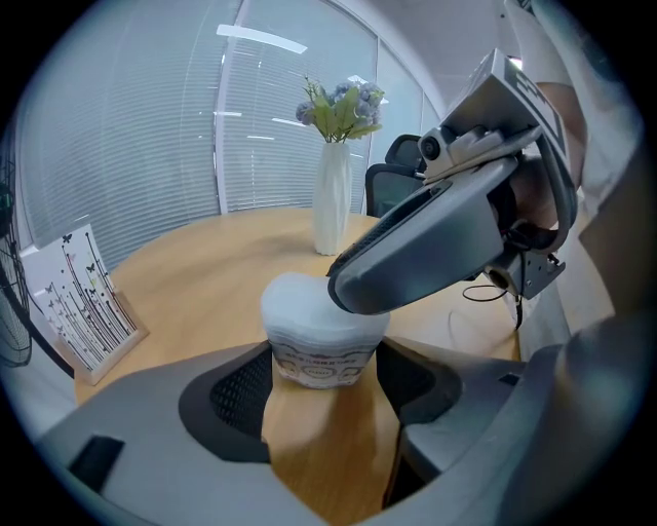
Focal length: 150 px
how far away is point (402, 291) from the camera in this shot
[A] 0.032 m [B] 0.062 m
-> [B]
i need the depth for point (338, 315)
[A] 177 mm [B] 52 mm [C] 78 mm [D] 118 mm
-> [C]
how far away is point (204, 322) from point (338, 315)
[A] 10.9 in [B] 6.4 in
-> [B]
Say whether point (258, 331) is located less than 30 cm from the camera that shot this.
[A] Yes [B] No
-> [A]
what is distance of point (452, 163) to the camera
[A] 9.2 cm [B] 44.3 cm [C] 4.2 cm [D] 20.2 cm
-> [A]
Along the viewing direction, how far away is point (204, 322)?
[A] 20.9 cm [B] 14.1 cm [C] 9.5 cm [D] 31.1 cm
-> [B]
